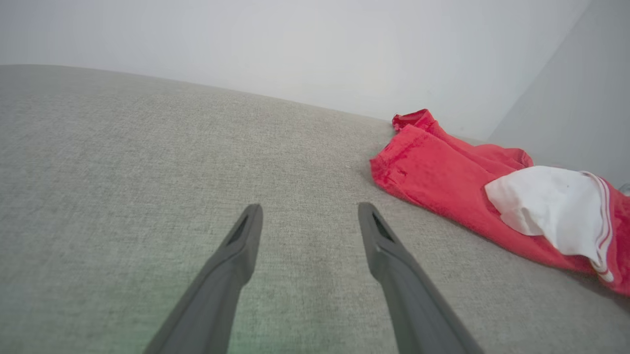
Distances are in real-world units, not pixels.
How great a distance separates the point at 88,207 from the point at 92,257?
36 mm

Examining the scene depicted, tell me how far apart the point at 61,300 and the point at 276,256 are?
0.328ft

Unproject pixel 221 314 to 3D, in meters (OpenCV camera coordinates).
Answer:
(-0.024, 0.039, 0.064)

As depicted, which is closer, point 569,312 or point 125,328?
point 125,328

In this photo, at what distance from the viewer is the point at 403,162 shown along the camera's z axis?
8.55 inches

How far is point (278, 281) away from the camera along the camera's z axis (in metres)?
0.130

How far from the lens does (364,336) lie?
0.121 metres

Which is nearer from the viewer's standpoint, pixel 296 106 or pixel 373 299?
pixel 373 299

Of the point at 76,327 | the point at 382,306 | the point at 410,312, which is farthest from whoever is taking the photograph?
the point at 382,306

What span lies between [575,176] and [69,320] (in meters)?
0.364

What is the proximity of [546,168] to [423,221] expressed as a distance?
0.146 meters

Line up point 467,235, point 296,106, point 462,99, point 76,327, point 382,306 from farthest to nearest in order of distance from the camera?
point 462,99
point 296,106
point 467,235
point 382,306
point 76,327

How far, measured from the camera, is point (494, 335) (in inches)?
5.38

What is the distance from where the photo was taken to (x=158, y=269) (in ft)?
0.400

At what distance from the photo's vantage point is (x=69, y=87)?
0.241 metres

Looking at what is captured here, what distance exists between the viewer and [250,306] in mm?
119

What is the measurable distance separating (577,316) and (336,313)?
0.603 feet

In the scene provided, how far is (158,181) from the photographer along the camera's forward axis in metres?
0.164

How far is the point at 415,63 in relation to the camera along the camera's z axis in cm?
50.7

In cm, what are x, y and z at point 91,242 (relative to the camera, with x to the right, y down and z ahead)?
(-11.6, 3.8, 12.4)

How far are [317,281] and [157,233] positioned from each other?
9.4 cm

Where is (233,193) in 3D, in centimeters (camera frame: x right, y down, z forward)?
(-5.6, 1.6, 16.9)

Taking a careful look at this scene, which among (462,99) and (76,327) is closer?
(76,327)
